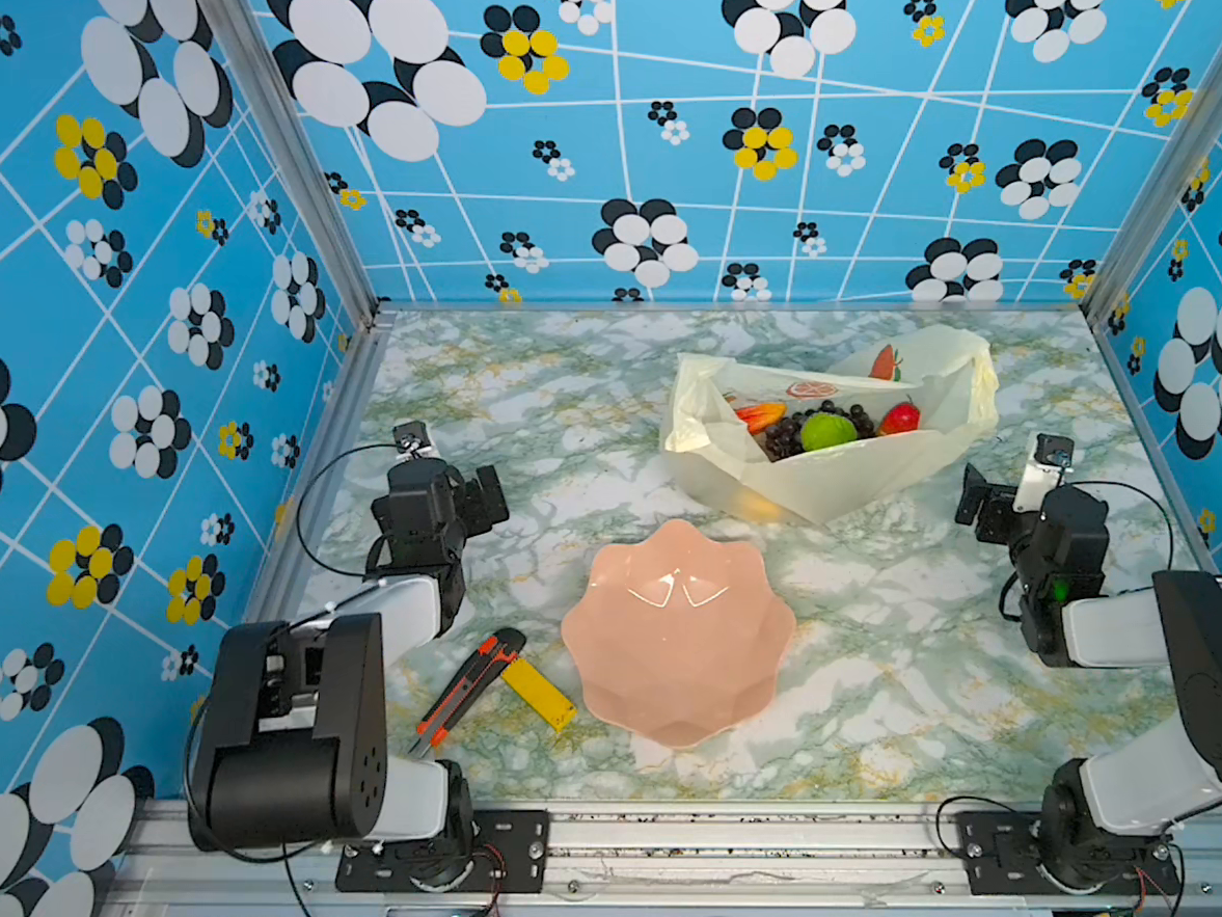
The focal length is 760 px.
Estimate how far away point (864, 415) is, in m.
1.062
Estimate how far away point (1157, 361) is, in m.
1.121
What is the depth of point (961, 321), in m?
1.216
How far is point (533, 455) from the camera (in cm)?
105.7
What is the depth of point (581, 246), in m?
1.187
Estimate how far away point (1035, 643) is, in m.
0.718
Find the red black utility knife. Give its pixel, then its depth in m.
(501, 647), 0.874 m
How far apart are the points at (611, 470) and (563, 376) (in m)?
0.187
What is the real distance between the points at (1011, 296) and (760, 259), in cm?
42.6
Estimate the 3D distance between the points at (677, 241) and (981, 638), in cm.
69.1
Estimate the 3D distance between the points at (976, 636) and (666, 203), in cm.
71.0
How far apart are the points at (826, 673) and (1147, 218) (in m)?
0.787
